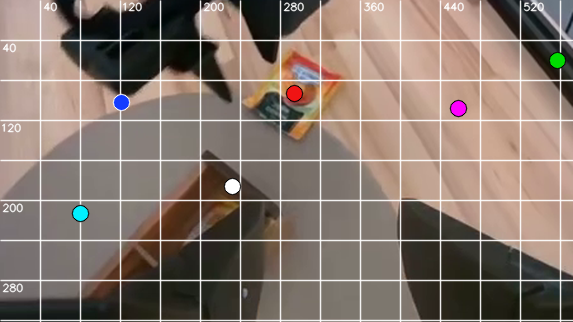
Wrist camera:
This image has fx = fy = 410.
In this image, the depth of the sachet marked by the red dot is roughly 377 millimetres.
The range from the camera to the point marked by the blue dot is 401 millimetres.
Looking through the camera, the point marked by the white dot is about 306 millimetres away.
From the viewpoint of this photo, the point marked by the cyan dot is 360 millimetres away.
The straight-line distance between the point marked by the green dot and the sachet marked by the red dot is 228 millimetres.
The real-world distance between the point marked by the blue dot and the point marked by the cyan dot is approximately 112 millimetres.
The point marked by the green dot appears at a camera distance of 340 millimetres.
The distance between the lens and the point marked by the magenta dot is 351 millimetres.
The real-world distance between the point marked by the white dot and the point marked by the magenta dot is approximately 205 millimetres.
